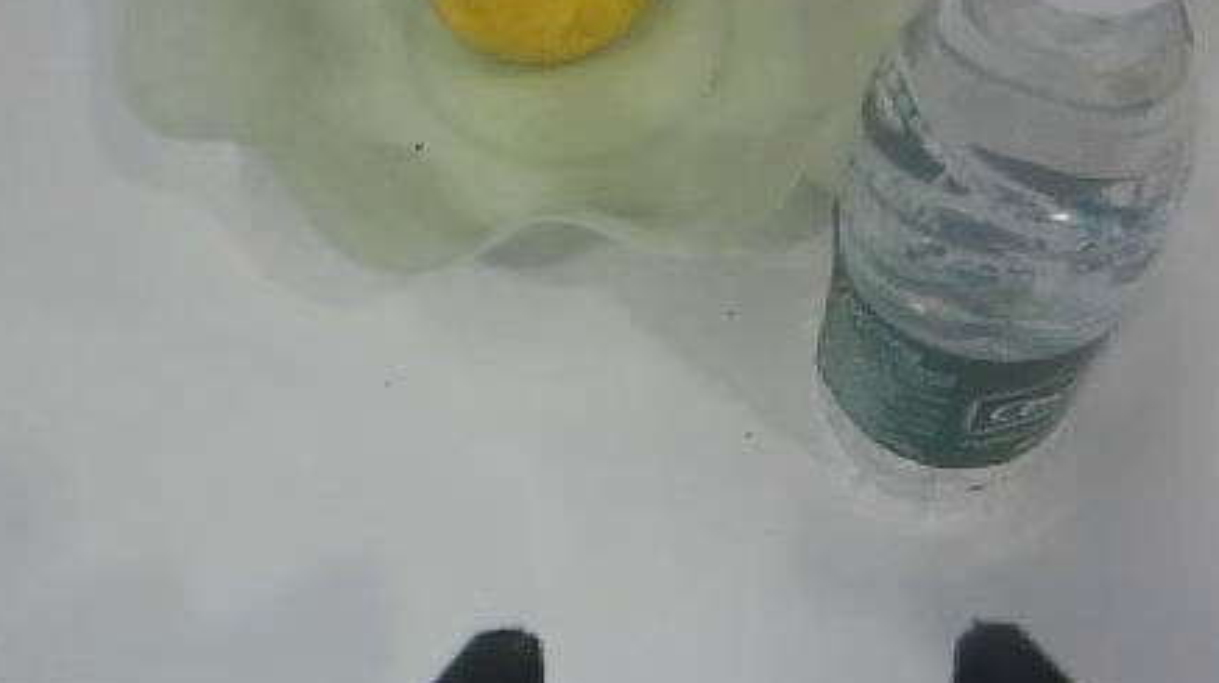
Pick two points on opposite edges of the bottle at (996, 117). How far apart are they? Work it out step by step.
Actual size ≈ 5.5 cm
Endpoints: (878, 65), (1179, 199)
Size in pixels = √((1179 - 878)² + (199 - 65)²) = 329 px
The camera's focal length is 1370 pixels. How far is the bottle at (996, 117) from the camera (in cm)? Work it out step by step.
Distance from the camera = focal length × actual size / size in pixels = 1370 × 5.5 / 329 = 22.9 cm
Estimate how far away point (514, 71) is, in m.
0.379
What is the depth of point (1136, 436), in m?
0.335
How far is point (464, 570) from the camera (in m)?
0.319
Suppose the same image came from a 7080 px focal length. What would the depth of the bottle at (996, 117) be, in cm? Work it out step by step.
Distance from the camera = focal length × actual size / size in pixels = 7080 × 5.5 / 329 = 118.4 cm
